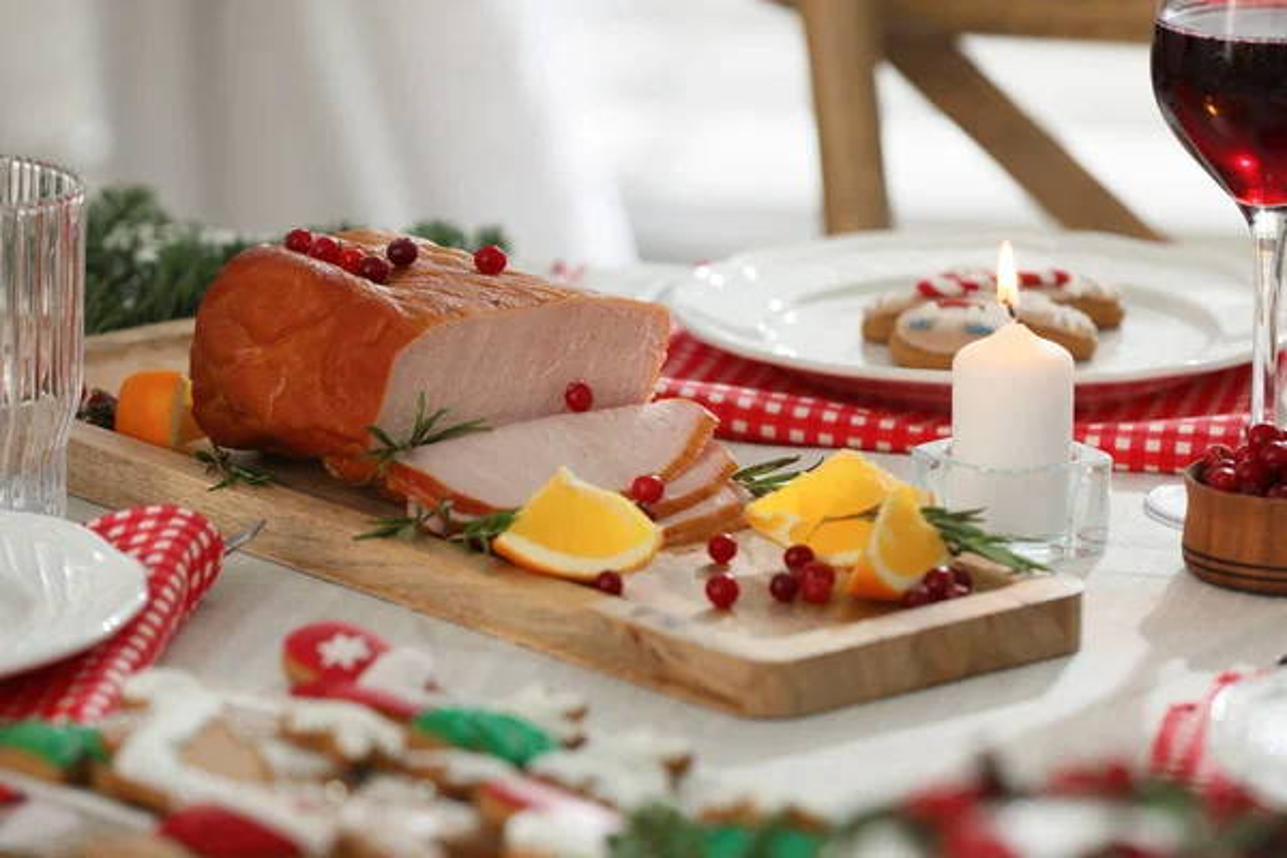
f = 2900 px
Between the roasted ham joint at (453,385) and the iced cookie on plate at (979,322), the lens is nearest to the roasted ham joint.
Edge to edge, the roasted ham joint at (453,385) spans 0.4 ft.
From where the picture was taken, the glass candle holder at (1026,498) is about 3.6 ft away.
